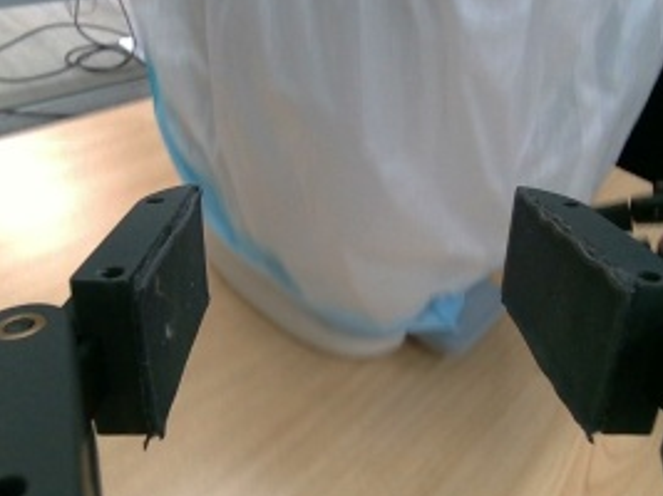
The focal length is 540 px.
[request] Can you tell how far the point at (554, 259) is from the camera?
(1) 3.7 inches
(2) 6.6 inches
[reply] (1)
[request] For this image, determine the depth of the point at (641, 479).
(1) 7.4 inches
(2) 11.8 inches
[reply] (2)
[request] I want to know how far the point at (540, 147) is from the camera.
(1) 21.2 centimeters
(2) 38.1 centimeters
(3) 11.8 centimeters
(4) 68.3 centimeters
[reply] (1)
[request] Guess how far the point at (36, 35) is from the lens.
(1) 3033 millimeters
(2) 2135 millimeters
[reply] (2)
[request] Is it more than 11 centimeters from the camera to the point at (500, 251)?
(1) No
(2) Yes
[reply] (2)
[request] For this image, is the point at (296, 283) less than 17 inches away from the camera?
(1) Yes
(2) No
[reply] (1)
